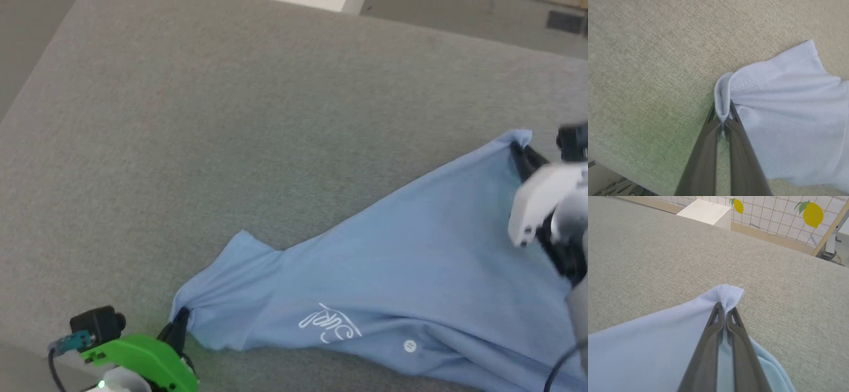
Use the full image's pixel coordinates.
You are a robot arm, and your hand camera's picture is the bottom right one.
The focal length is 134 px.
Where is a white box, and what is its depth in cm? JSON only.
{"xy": [705, 212], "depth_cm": 68.4}
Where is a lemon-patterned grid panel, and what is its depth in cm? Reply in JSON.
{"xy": [790, 215], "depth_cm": 58.4}
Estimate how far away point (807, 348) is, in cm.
12.9
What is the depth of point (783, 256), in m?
0.208
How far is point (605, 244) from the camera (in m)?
0.217
